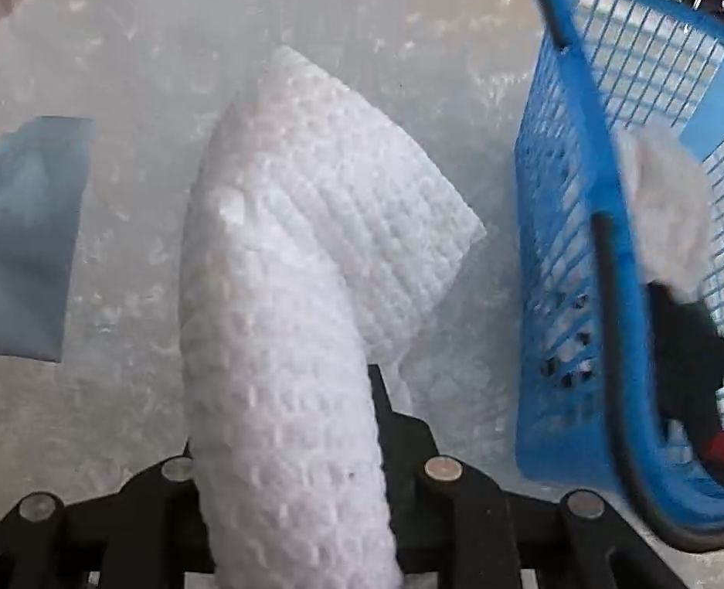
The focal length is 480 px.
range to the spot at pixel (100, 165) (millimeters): 227
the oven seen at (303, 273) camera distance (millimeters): not in this picture
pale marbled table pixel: (150, 42)
